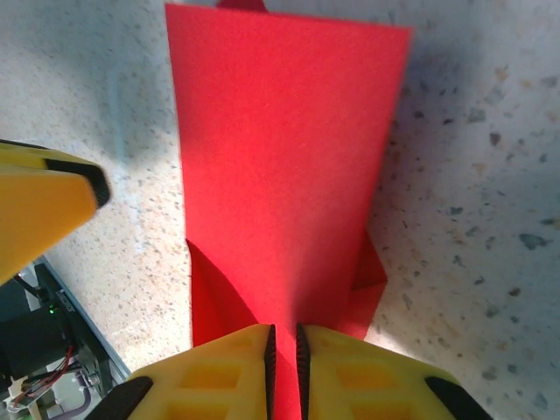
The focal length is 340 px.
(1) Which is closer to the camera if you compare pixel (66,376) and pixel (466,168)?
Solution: It's pixel (466,168).
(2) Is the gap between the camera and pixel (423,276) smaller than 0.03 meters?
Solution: no
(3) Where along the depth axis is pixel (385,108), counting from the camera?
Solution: Pixel (385,108) sits about 0.072 meters away.
